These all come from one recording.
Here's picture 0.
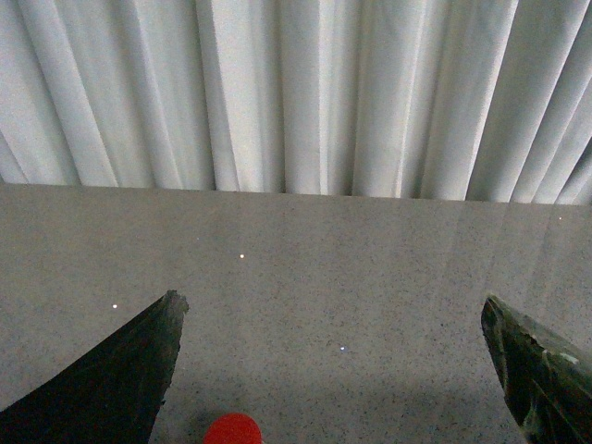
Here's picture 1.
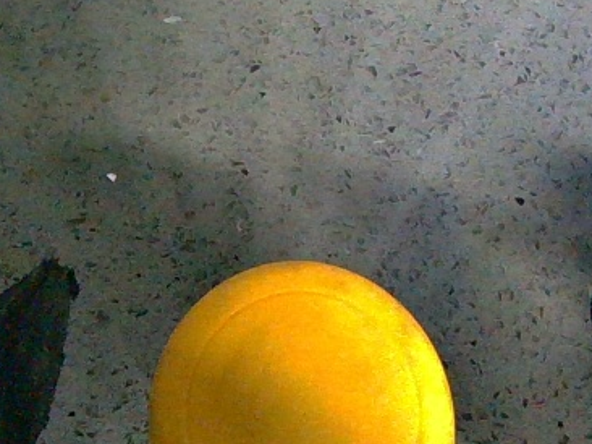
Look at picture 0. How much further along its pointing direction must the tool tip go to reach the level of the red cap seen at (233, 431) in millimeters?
64 millimeters

